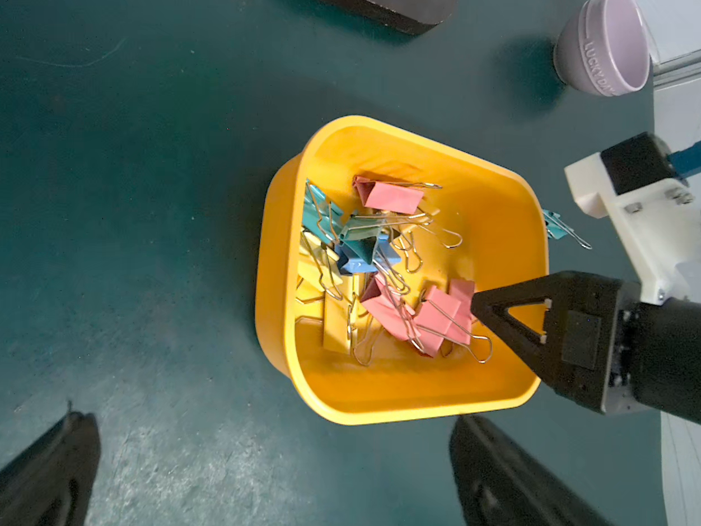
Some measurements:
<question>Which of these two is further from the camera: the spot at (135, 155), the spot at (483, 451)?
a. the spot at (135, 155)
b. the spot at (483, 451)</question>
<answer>a</answer>
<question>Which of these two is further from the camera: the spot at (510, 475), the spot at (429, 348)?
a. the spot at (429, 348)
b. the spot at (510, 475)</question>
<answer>a</answer>
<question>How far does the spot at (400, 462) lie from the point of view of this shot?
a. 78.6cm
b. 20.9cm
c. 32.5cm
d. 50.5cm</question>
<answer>c</answer>
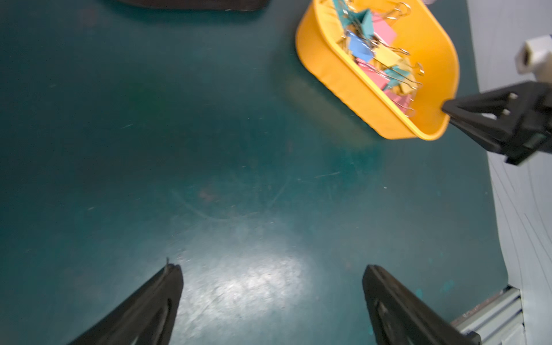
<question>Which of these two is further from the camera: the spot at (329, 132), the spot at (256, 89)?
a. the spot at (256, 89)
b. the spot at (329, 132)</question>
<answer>b</answer>
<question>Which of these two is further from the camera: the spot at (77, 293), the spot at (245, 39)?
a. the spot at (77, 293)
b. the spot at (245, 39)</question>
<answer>b</answer>
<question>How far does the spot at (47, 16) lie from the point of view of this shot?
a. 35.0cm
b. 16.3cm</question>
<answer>b</answer>
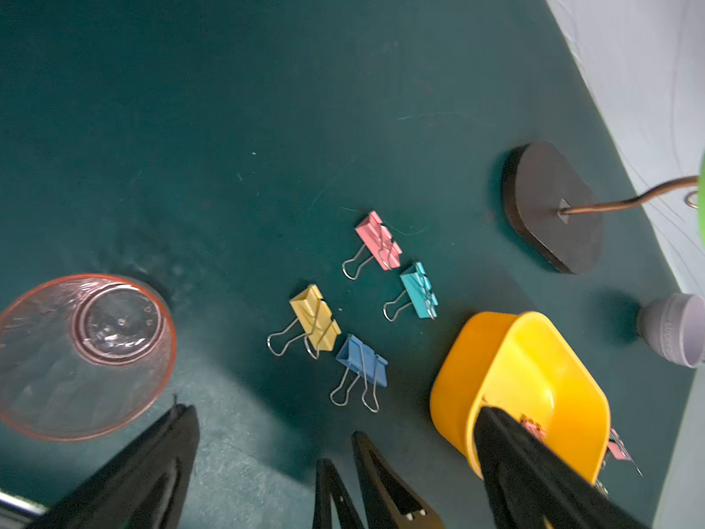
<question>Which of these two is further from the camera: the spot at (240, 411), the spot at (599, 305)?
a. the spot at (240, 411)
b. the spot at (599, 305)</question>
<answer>b</answer>
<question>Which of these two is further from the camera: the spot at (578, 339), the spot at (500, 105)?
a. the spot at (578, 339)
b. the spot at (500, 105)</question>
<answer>a</answer>
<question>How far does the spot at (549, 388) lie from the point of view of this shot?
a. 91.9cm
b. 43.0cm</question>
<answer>b</answer>
